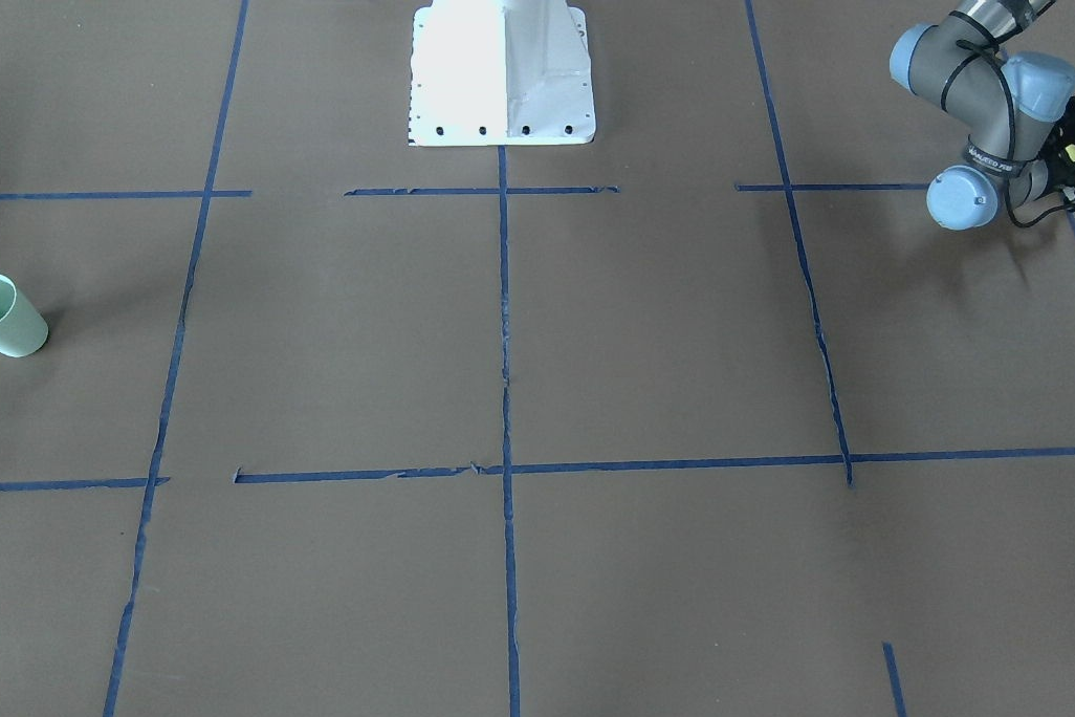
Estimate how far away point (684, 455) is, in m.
0.850
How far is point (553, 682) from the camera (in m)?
0.746
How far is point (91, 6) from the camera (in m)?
1.103
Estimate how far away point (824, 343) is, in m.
0.921
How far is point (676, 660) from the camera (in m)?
0.758
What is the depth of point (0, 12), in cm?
107.7
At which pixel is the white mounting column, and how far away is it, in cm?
(484, 72), 99.7 cm
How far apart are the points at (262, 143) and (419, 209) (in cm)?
24.9
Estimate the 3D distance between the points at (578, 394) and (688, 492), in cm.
17.4
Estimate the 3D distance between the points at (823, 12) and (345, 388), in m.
0.970
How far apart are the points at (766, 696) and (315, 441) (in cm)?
56.8
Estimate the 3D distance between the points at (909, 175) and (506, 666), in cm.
86.9
